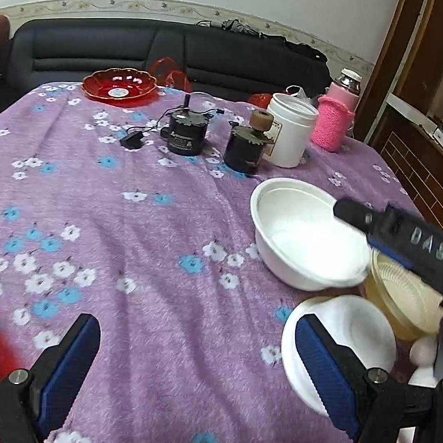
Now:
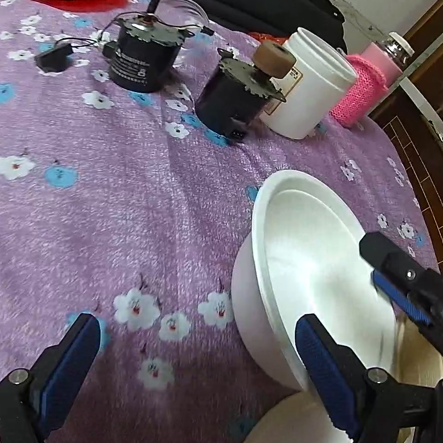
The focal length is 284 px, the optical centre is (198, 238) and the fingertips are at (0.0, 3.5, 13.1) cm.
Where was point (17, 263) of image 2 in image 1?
[148, 237]
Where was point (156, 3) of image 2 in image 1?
[187, 100]
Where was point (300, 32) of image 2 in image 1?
[274, 97]
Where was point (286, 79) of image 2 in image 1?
[272, 130]
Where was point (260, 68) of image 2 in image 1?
[254, 128]
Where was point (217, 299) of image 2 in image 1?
[255, 246]
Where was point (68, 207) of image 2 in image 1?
[170, 211]
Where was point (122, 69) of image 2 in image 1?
[177, 143]
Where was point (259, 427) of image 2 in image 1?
[294, 313]
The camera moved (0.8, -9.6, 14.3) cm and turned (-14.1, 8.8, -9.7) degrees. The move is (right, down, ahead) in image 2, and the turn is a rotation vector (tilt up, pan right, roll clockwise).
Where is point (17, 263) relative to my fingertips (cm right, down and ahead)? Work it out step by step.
Same point in image 1: (148, 237)
Lens distortion: large, but it has little effect on this depth
Corrected for the turn = (148, 237) rotated by (14.1, -8.8, 9.7) degrees = (106, 151)
Disparity in y = 151 - 263 = -112 px
Pixels from centre = 151 - 238 = -87 px
Depth = (focal length × move down - pixels from centre × move ahead) / disparity = (284 × (-9.6) - (-87) × 14.3) / (-112) = (-2726.4 - (-1244.1)) / (-112) = -1482.3 / (-112) = 13.2 cm
Right of the camera ≈ -9.9 cm
Down from the camera ≈ 1.4 cm
From the fingertips = (right, down, depth) - fingertips = (-9.9, 1.4, 13.2) - (0.0, 3.5, 13.1) = (-9.9, -2.1, 0.1) cm
Between the fingers? no
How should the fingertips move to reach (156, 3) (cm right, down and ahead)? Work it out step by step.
Same point in image 1: (187, 100)
Lens distortion: too large to triangulate
Depth ≈ 17.4 cm
Right of the camera ≈ -3.5 cm
Down from the camera ≈ -19.7 cm
From the fingertips = (right, down, depth) - fingertips = (-3.5, -19.7, 17.4) - (0.0, 3.5, 13.1) = (-3.5, -23.2, 4.3) cm
Between the fingers? no
